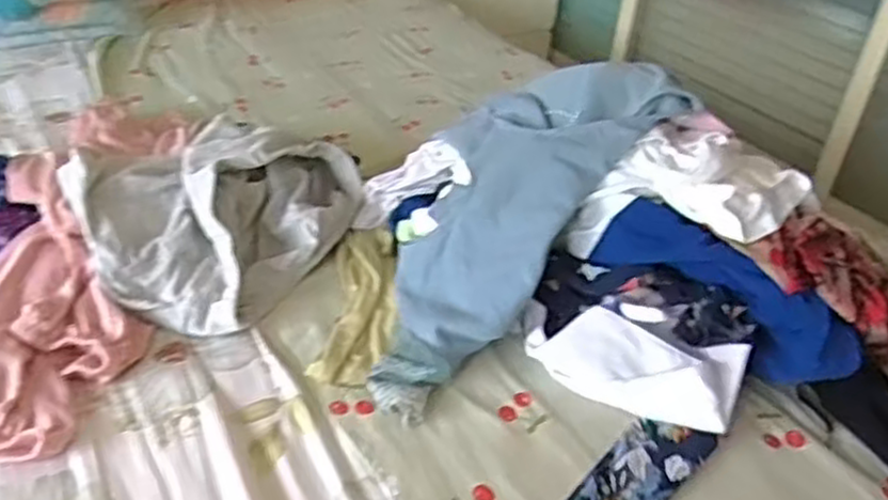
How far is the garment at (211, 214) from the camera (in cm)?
95.5
